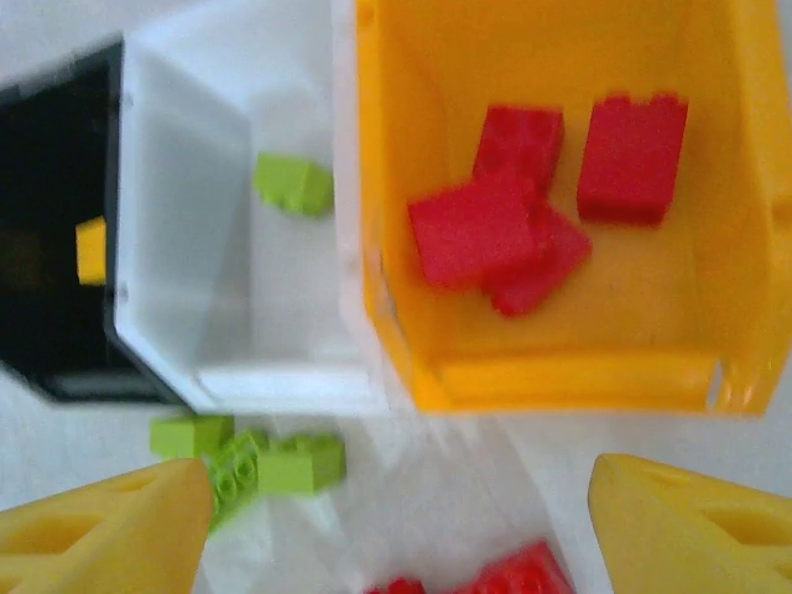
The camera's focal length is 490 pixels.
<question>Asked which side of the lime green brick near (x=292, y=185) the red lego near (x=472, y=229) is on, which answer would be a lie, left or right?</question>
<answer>left</answer>
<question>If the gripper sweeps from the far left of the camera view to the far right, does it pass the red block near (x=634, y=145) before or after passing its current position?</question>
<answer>after</answer>
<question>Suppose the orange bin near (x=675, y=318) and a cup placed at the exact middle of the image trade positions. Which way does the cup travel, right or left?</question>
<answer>right</answer>
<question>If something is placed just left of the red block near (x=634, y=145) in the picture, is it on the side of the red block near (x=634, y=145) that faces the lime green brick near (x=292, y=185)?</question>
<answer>yes</answer>
